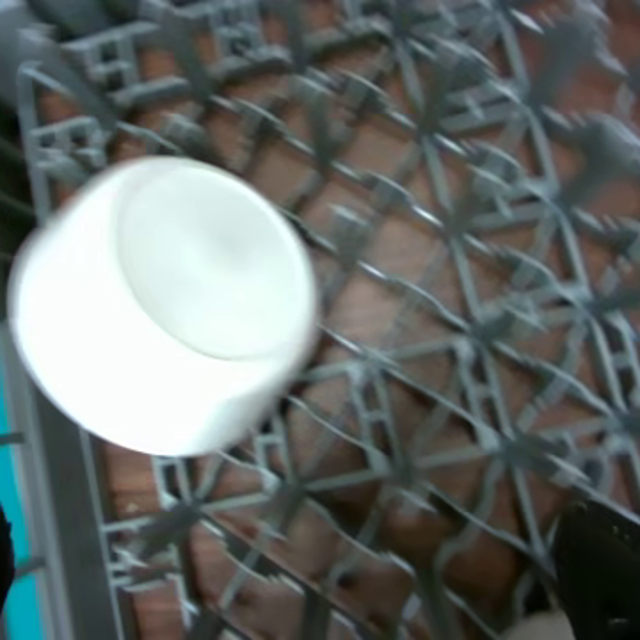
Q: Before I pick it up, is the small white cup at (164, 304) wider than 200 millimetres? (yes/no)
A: no
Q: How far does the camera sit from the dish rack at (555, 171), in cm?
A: 28.2 centimetres
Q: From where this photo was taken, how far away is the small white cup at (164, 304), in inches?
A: 7.4 inches
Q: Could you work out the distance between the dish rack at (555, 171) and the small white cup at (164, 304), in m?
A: 0.208 metres
